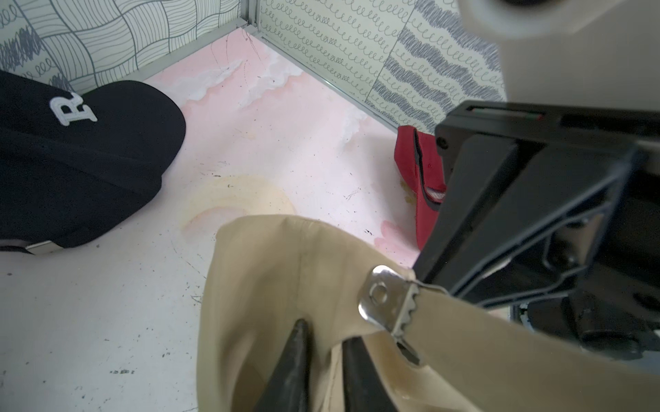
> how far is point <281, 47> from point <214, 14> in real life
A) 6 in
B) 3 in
A
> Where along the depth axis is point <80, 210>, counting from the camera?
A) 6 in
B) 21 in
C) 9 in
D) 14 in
C
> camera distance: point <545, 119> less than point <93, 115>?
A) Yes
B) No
A
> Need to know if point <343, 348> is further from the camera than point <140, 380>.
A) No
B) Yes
A
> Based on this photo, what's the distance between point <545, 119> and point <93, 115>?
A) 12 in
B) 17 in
B
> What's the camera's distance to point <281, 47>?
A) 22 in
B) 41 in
A
